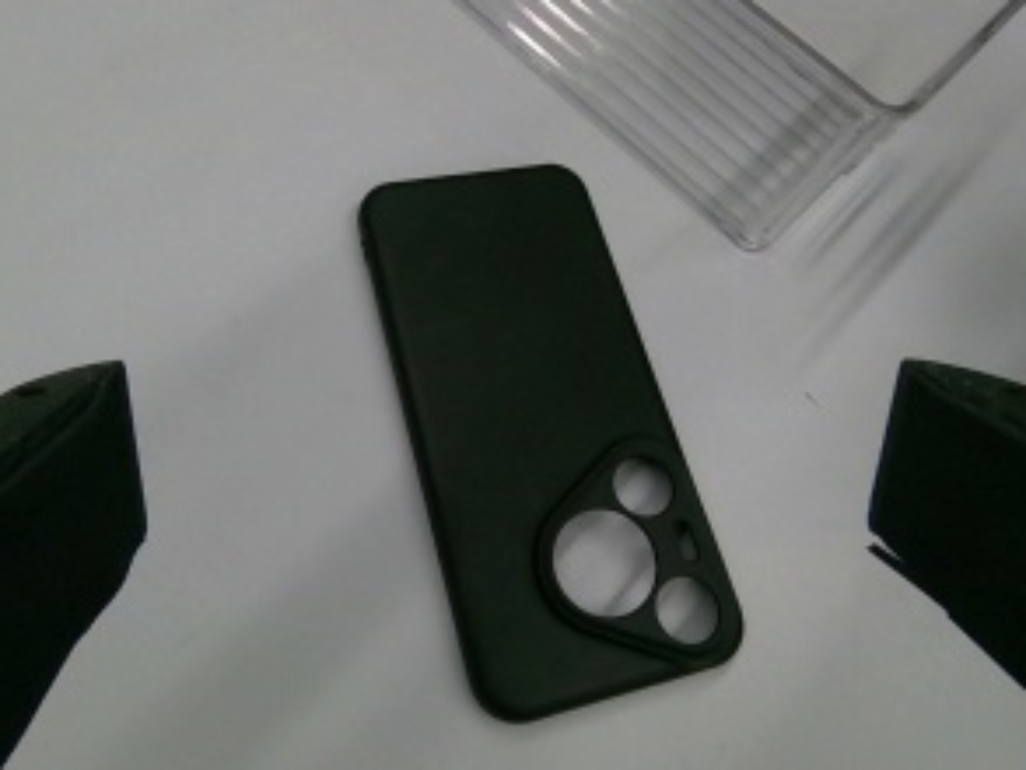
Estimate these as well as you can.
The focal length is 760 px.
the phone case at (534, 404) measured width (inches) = 3
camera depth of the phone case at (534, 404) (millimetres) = 224
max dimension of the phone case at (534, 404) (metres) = 0.16
